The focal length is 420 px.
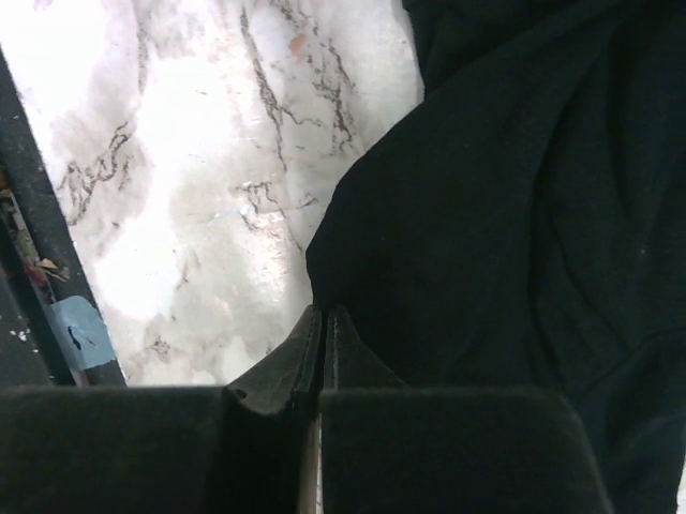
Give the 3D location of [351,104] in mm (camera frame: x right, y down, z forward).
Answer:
(2, -48, 130)

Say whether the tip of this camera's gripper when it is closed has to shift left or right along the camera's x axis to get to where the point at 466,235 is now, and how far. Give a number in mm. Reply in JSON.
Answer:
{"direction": "right", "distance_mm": 44}

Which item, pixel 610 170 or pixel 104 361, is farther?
pixel 104 361

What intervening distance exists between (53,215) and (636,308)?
21.4 centimetres

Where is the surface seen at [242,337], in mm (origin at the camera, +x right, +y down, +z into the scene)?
(-39, 30, 159)

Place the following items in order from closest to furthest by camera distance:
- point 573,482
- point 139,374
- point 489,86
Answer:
point 573,482 < point 489,86 < point 139,374

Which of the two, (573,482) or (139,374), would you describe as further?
(139,374)

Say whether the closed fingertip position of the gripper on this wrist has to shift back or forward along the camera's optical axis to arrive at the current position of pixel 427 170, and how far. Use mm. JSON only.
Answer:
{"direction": "back", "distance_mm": 20}

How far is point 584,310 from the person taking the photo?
0.458 feet

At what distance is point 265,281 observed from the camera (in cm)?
15.1

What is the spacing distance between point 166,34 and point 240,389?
109mm

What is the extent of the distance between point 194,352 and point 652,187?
166 millimetres

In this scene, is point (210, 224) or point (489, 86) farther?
point (210, 224)

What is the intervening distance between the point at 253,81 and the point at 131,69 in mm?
38

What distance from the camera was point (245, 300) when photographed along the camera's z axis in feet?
0.503

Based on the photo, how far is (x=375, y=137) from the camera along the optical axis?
13.3 centimetres

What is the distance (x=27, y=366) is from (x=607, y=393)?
0.736ft

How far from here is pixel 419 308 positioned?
0.144 metres

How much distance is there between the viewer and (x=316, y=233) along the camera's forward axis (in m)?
0.143

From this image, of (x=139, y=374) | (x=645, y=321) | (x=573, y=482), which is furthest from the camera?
(x=139, y=374)

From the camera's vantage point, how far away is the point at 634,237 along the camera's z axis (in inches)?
5.17

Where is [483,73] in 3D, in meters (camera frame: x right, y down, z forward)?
(0.039, -0.053, 0.120)

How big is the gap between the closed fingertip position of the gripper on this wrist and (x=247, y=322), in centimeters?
3.2

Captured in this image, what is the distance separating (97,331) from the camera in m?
0.176

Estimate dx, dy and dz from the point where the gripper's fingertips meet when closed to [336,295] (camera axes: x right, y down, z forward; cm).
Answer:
(0.3, -0.7, -0.4)

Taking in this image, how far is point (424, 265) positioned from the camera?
0.138 m

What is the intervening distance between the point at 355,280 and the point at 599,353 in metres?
0.088
